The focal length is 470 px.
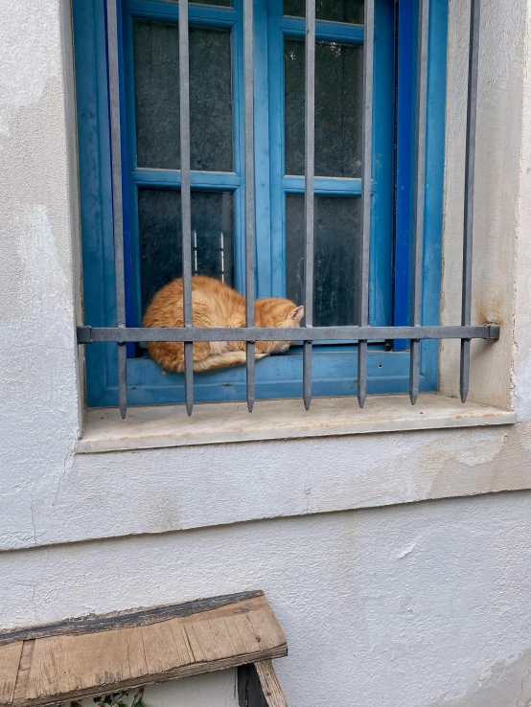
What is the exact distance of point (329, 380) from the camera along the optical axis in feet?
6.64

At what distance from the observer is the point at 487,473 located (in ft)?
5.58

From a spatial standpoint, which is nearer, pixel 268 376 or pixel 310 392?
pixel 310 392

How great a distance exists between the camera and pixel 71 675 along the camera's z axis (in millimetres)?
1205

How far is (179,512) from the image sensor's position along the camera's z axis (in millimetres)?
1437

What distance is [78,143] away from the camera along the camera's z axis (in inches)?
67.5

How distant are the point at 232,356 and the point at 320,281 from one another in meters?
0.54

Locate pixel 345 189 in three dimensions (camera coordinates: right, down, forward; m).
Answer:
(0.35, -0.72, 2.05)

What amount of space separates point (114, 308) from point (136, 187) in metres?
0.50

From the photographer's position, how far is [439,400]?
1.92 meters

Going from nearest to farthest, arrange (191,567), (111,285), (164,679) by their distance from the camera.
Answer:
(164,679), (191,567), (111,285)

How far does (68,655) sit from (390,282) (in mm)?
1819

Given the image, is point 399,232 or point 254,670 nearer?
point 254,670

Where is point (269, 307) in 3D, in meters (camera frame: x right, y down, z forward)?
(0.02, -0.22, 2.17)

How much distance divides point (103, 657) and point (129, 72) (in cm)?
201

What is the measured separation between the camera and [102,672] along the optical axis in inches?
47.8

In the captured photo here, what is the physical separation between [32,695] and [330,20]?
2.57 meters

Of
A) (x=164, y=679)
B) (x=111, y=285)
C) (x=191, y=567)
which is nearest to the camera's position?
(x=164, y=679)

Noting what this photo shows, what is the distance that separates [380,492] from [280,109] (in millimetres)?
1571

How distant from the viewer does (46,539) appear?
1.34 m

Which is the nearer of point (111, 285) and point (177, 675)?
point (177, 675)

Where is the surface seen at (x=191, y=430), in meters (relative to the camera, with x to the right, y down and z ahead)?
(-0.23, 0.24, 1.45)

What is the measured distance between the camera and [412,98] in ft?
6.63
